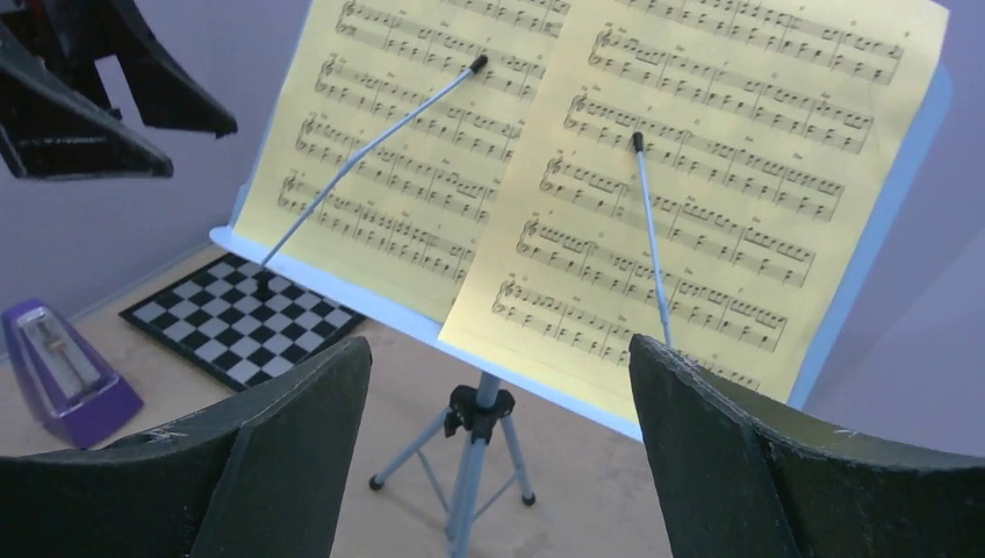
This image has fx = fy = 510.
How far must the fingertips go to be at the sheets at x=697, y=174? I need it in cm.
21.4
